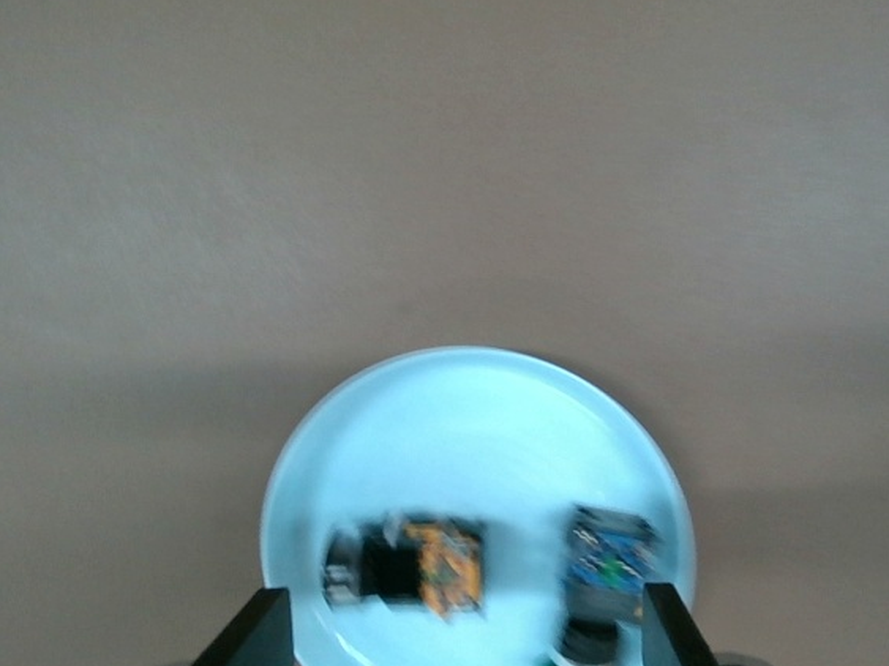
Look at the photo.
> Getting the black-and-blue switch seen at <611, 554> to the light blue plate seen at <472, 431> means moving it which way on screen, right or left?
left
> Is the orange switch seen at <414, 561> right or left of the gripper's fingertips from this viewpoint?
left
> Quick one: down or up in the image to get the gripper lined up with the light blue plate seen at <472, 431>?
up
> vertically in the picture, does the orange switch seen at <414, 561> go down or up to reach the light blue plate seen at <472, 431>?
up
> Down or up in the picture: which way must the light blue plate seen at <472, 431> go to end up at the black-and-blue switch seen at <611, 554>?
down
